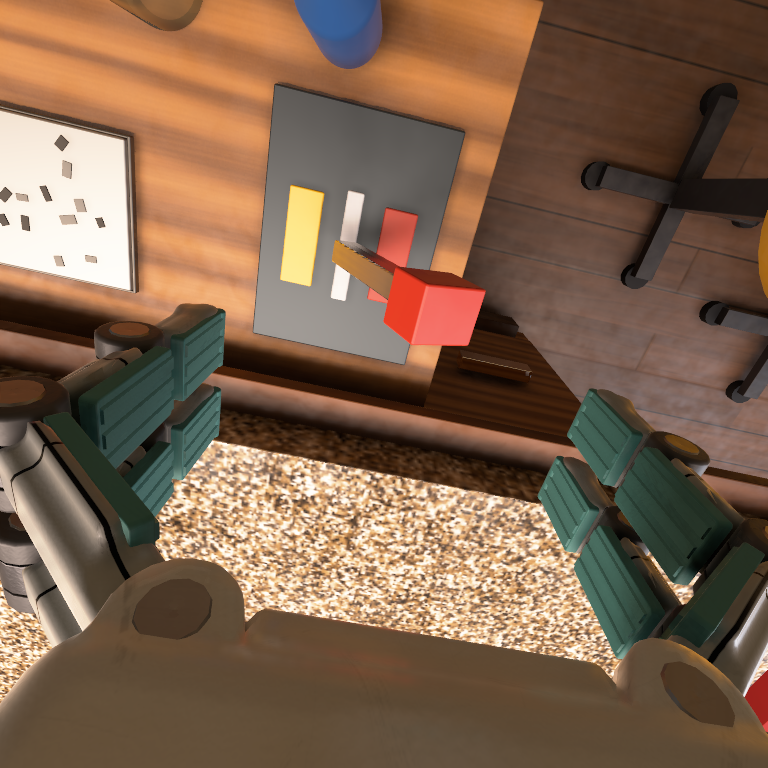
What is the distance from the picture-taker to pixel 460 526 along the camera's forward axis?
0.435 meters

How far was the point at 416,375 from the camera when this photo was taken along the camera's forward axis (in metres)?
0.484

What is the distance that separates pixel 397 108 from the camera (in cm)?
37.3

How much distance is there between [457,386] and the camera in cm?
78.2

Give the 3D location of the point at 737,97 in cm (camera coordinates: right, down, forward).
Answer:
(88.1, -71.4, 106.3)

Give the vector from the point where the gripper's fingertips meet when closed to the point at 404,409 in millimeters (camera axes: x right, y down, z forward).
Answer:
(17, 17, 298)

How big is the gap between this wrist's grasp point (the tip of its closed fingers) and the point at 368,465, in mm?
275

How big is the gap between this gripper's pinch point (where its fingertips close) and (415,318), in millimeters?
125

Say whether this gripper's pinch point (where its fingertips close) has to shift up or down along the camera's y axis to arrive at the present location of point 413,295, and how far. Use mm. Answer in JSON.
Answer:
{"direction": "up", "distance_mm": 64}

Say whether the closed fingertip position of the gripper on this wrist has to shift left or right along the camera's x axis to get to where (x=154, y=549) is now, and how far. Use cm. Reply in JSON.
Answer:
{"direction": "left", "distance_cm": 3.6}

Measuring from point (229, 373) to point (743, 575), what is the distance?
424 mm

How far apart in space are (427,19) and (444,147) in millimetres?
94

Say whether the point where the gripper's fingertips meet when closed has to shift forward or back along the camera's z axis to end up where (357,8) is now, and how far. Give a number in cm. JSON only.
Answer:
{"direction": "forward", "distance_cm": 11.7}

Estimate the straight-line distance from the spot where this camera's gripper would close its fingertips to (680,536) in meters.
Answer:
0.085

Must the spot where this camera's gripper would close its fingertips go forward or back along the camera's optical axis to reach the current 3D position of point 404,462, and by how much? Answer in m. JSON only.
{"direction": "forward", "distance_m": 0.283}

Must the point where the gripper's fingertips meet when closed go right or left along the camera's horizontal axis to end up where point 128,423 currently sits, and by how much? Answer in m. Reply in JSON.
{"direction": "left", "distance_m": 0.058}

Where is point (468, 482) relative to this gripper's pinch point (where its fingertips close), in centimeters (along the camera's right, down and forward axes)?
(8.0, 8.9, 27.6)

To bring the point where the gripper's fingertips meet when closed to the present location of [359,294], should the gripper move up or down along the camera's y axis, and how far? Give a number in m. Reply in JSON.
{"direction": "up", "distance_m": 0.102}

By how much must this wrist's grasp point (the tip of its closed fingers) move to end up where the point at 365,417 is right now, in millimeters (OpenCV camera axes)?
(-24, 26, 297)

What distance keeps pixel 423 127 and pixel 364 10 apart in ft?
0.374
